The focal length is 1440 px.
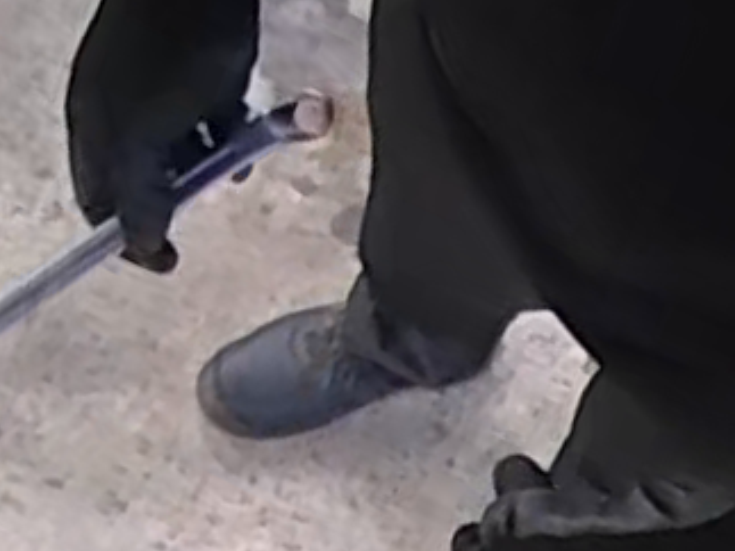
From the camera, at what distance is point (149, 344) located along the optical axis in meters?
1.395

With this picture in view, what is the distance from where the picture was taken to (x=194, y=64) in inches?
24.04

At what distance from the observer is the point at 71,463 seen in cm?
135.3

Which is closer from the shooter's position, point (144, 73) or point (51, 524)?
point (144, 73)

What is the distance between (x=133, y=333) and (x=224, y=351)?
10.1cm

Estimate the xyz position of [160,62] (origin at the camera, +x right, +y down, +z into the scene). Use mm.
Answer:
(-87, -89, 604)

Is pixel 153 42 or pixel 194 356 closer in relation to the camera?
pixel 153 42

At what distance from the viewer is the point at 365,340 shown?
4.140 feet

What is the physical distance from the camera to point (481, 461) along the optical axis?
1.370 metres

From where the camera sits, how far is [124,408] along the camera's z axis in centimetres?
136.9

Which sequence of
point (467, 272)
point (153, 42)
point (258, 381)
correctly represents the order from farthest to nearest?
point (258, 381) > point (467, 272) > point (153, 42)

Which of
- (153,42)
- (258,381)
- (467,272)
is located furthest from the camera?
(258,381)

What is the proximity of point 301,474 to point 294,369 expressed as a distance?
10.3 cm

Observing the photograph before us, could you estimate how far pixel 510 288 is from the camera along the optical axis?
3.202 feet

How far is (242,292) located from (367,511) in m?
0.252

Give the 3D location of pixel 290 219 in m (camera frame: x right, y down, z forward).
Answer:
(-0.077, -0.056, 1.445)

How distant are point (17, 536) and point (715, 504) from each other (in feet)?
3.375

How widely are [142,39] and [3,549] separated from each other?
0.826 meters

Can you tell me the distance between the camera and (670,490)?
409 mm

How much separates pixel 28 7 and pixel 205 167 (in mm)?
946

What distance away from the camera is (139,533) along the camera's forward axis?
4.363 feet

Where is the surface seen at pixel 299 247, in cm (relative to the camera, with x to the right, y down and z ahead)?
(-6.9, -2.8, 144.8)
